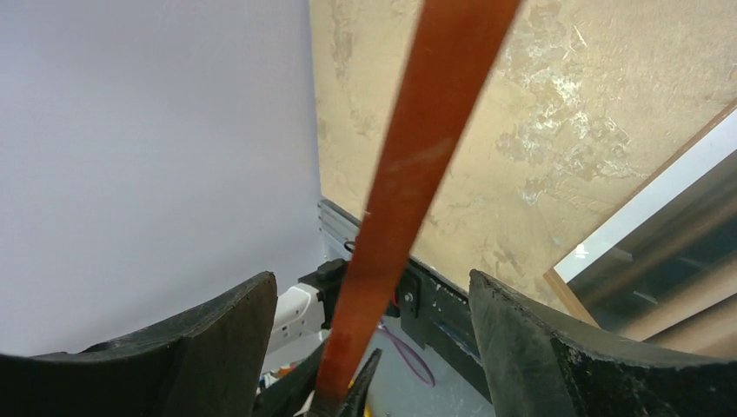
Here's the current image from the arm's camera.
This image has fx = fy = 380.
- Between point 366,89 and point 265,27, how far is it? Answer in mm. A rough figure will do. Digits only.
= 280
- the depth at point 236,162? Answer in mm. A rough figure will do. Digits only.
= 755
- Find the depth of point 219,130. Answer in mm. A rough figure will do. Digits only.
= 722
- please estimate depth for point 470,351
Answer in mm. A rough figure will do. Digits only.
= 480
